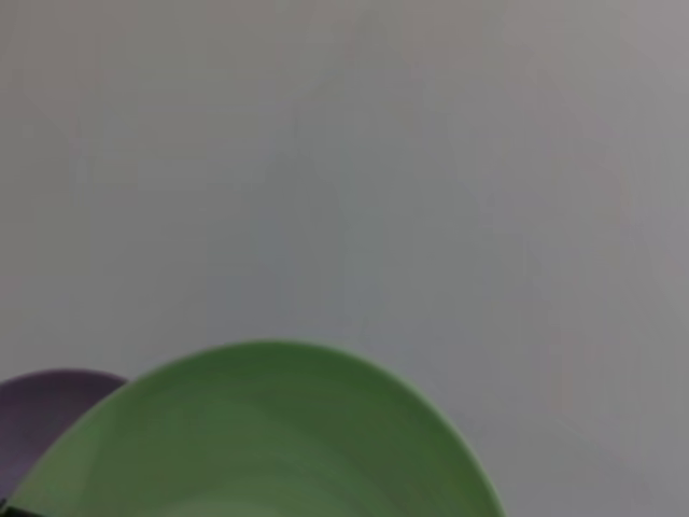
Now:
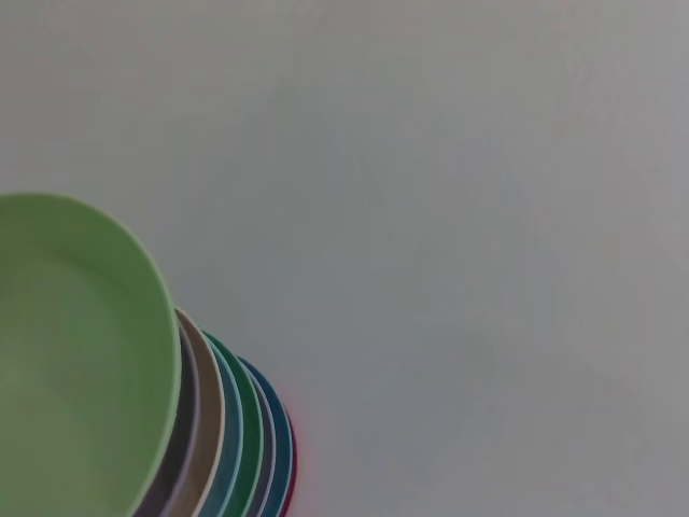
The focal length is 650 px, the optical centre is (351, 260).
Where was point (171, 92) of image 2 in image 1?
[172, 165]
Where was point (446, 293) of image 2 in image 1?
[457, 376]
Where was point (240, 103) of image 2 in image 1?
[242, 177]
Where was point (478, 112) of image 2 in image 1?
[483, 187]
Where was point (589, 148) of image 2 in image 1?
[597, 224]
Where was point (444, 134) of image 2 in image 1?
[449, 209]
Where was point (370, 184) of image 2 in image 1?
[376, 260]
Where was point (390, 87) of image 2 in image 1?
[394, 161]
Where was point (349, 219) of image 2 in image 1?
[355, 296]
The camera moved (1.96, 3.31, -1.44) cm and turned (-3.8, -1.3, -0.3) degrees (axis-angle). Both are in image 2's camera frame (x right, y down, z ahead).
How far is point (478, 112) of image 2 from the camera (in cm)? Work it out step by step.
Same point in image 1: (483, 187)
Lens distortion: small
Corrected for the turn = (483, 187) rotated by (3.8, 1.3, 0.3) degrees = (500, 143)
Disparity in y = 143 − 112 = 31 px
Pixels from centre = 143 − 260 = -117 px
Depth = (focal length × move down − pixels from centre × move ahead) ÷ disparity = (650 × 3.31 − (-117) × (-1.44)) ÷ 31 = (2151.5 − 168.48) ÷ 31 = 1983.02 ÷ 31 = 64.0 cm
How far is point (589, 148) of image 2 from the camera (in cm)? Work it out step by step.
Same point in image 1: (597, 224)
Lens distortion: small
Corrected for the turn = (597, 224) rotated by (3.8, 1.3, 0.3) degrees = (616, 181)
Disparity in y = 181 − 148 = 33 px
Pixels from centre = 181 − 260 = -79 px
Depth = (focal length × move down − pixels from centre × move ahead) ÷ disparity = (650 × 3.31 − (-79) × (-1.44)) ÷ 33 = (2151.5 − 113.76) ÷ 33 = 2037.74 ÷ 33 = 61.7 cm
